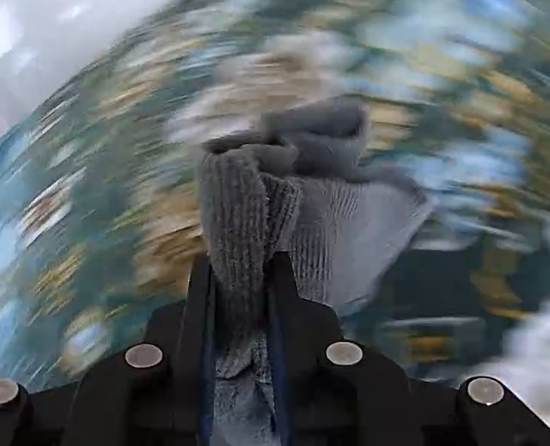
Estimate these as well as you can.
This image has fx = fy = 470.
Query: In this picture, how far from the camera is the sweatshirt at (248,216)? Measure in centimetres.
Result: 11.7
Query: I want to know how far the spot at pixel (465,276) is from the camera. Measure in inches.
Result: 10.7
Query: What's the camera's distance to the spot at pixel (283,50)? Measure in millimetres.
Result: 624
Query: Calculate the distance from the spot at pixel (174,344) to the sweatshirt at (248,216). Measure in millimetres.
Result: 41
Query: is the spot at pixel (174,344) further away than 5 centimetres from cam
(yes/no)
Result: yes
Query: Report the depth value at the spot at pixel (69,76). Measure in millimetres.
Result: 1618
